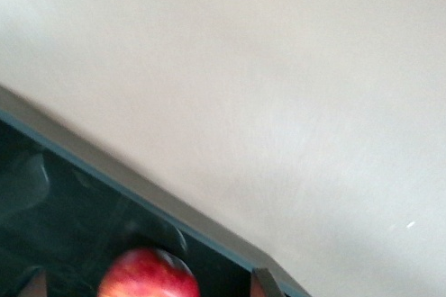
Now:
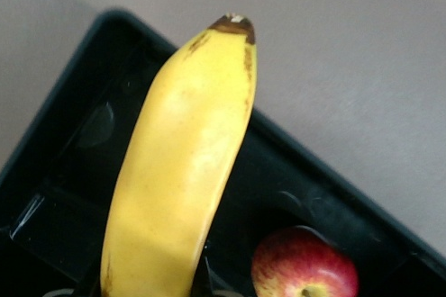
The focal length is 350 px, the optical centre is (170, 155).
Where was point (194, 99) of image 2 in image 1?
out of view
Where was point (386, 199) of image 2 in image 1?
[236, 212]
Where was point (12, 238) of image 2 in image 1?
out of view
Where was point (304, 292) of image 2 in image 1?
out of view
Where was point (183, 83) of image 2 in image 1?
out of view
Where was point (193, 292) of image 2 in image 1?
on the gripper
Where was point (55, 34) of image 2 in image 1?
out of view
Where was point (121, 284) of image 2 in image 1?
out of view
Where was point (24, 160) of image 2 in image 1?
out of view
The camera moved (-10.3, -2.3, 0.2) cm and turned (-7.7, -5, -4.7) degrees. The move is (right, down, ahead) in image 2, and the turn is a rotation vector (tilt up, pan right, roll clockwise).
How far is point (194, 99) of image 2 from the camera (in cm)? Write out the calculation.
Same point in image 1: out of view, so can't triangulate
Estimated depth ≈ 11.1 cm
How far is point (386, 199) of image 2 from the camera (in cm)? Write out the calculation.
Same point in image 1: (236, 212)
Lens distortion: small
With the camera's turn undone = (236, 212) rotated by (7.7, 5, 4.7) degrees = (264, 172)
Parallax in x = 264 - 386 = -122 px
Pixels from centre = 264 - 170 = 94 px
Depth = (focal length × move right - pixels from centre × move ahead) / parallax = (350 × (-10.3) - 94 × 0.2) / (-122) = (-3605 - 18.8) / (-122) = -3623.8 / (-122) = 29.7 cm
